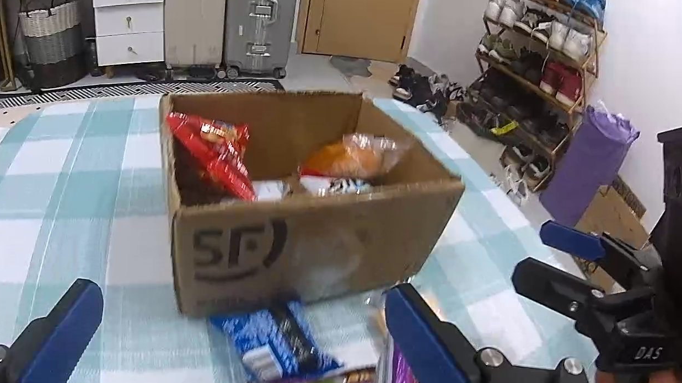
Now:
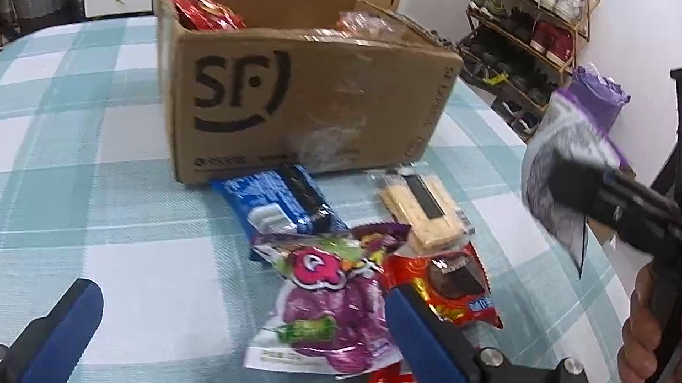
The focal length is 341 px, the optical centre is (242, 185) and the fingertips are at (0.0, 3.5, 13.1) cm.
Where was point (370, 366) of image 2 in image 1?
out of view
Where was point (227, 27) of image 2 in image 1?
[228, 158]
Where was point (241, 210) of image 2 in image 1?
[236, 350]
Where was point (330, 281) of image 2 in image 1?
out of view
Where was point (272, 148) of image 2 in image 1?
[269, 289]
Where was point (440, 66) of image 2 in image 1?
[441, 199]
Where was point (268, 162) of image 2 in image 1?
[265, 298]
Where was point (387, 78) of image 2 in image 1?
[384, 220]
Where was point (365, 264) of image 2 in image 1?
out of view
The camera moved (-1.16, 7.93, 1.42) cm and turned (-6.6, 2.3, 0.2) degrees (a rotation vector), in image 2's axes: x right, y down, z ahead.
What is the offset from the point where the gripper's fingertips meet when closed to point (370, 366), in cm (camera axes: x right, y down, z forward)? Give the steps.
Same point in image 1: out of view, so can't triangulate
Estimated depth ≈ 14.6 cm
Right of the camera ≈ 6.5 cm
Down from the camera ≈ 9.2 cm
Offset = (right, down, depth) - fingertips = (6.5, 9.2, 14.6) - (0.0, 3.5, 13.1) = (6.5, 5.7, 1.5) cm
Between the fingers? no
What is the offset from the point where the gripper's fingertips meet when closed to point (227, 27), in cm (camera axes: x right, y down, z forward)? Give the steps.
Same point in image 1: (228, 158)
Lens distortion: too large to triangulate
Estimated depth ≈ 27.9 cm
Right of the camera ≈ -1.4 cm
Down from the camera ≈ -14.0 cm
Offset = (right, down, depth) - fingertips = (-1.4, -14.0, 27.9) - (0.0, 3.5, 13.1) = (-1.4, -17.5, 14.8) cm
Between the fingers? no
